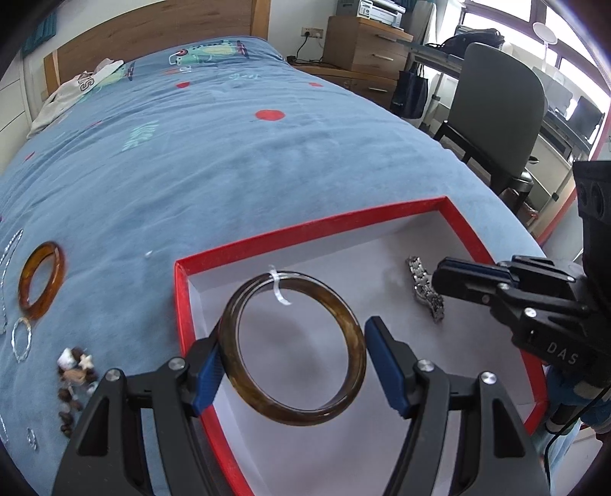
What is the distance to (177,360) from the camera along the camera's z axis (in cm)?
7.4

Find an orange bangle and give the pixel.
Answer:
(41, 280)

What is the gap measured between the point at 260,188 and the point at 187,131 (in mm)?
175

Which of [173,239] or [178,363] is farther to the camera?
[173,239]

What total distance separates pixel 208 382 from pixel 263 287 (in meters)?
0.053

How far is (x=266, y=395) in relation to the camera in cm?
7.8

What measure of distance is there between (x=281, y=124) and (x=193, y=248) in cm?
22.3

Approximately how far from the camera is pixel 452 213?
0.156 meters

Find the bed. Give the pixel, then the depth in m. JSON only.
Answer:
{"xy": [237, 160], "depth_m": 0.217}

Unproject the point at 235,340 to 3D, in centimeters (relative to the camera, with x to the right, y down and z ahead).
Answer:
(-2.7, 3.4, 8.7)

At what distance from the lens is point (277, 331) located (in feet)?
0.413

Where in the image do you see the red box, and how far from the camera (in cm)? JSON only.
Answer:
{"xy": [306, 228], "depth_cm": 13.0}

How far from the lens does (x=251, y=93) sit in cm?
38.3

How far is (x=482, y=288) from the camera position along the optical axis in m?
0.107

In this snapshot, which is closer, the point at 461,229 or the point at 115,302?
the point at 115,302

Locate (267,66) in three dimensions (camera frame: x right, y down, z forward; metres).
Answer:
(-0.126, -0.673, 0.623)

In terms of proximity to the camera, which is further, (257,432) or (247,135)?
(247,135)

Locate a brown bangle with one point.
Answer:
[292,343]

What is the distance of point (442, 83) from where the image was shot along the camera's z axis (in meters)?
1.095

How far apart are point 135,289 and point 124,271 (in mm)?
20

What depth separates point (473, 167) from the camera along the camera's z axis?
1078 millimetres
